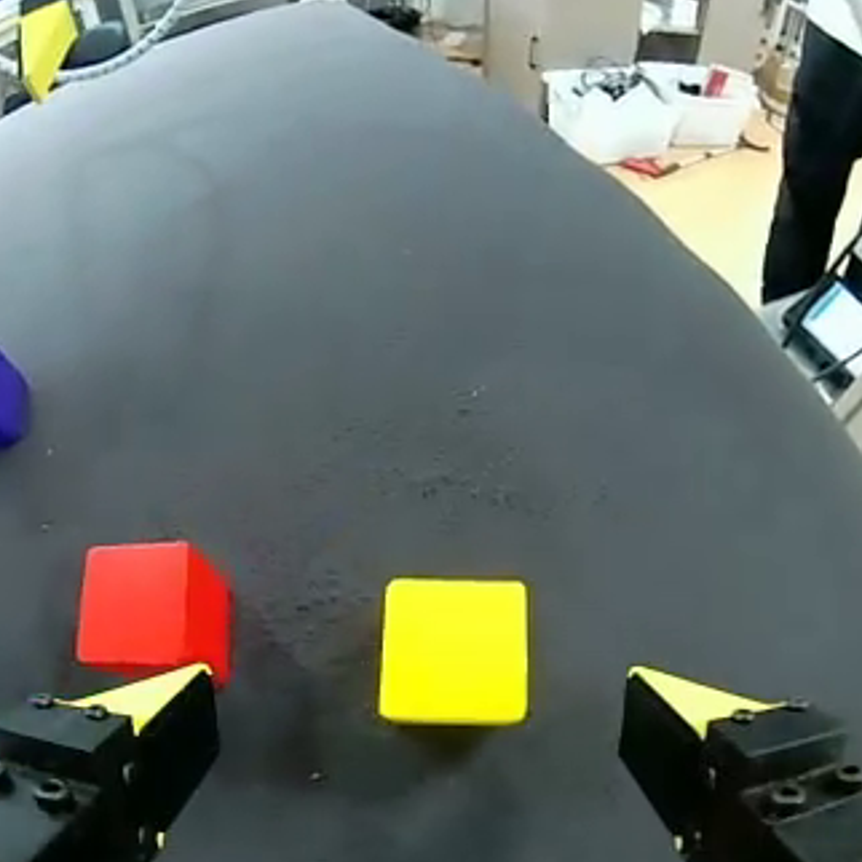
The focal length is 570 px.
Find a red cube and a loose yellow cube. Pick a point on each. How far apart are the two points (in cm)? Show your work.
Red cube: at (153, 609), depth ≈ 12.1 cm
Loose yellow cube: at (451, 654), depth ≈ 11.6 cm
Offset across the image ≈ 7.0 cm
Depth offset = 12.1 - 11.6 = 0.5 cm
Total distance = sqrt(offset across the image^2 + depth offset^2) = sqrt(7.0^2 + 0.5^2) = 7.0 cm
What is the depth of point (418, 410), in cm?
18.1
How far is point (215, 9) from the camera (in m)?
1.794
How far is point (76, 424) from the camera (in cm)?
18.5
